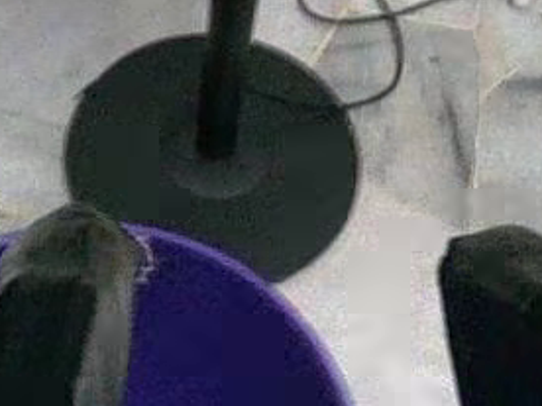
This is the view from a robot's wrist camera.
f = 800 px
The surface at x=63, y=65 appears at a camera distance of 82.4 cm.
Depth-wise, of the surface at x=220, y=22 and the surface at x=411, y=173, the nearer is the surface at x=220, y=22.
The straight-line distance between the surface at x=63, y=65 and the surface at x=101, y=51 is 4.2 cm.
